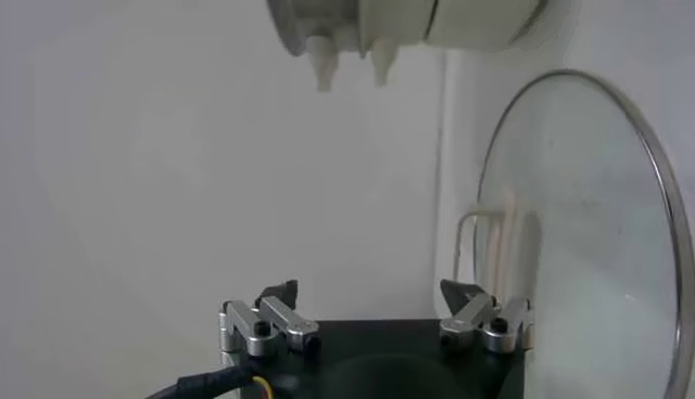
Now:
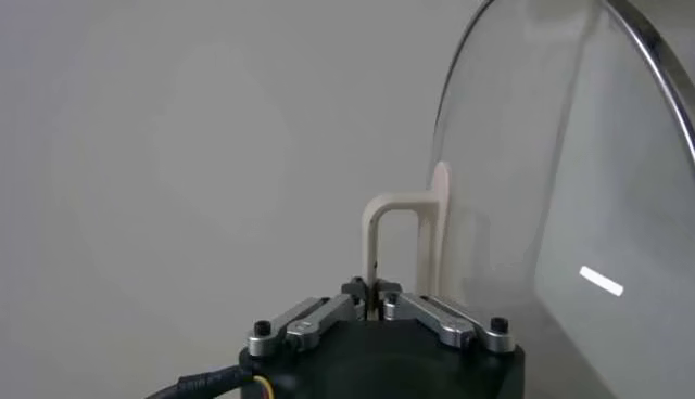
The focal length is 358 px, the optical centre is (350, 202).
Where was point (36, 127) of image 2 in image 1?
[15, 167]
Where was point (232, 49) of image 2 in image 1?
[175, 107]
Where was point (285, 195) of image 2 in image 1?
[216, 223]
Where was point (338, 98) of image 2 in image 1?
[257, 144]
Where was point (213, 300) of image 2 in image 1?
[154, 319]
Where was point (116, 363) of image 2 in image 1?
[61, 385]
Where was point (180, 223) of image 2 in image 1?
[128, 248]
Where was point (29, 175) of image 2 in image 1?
[4, 206]
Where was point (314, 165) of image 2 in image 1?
[240, 198]
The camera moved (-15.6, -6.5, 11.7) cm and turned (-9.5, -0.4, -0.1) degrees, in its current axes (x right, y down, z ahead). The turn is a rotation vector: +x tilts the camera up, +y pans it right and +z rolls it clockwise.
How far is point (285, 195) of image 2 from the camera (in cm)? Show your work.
Same point in image 1: (216, 223)
Lens distortion: small
Without the rotation = (216, 223) rotated by (9.5, 0.4, 0.1) degrees = (218, 163)
Disparity in x = 218 - 285 = -67 px
Pixels from centre = 218 - 350 = -132 px
Depth = (focal length * move right - pixels from centre * move ahead) / disparity = (358 * (-15.6) - (-132) * 11.7) / (-67) = (-5584.8 - (-1544.4)) / (-67) = -4040.4 / (-67) = 60.3 cm
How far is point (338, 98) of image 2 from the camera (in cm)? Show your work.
Same point in image 1: (257, 144)
Lens distortion: small
Without the rotation = (257, 144) rotated by (9.5, 0.4, 0.1) degrees = (256, 81)
Disparity in x = 256 - 338 = -82 px
Pixels from centre = 256 - 350 = -94 px
Depth = (focal length * move right - pixels from centre * move ahead) / disparity = (358 * (-15.6) - (-94) * 11.7) / (-82) = (-5584.8 - (-1099.8)) / (-82) = -4485 / (-82) = 54.7 cm
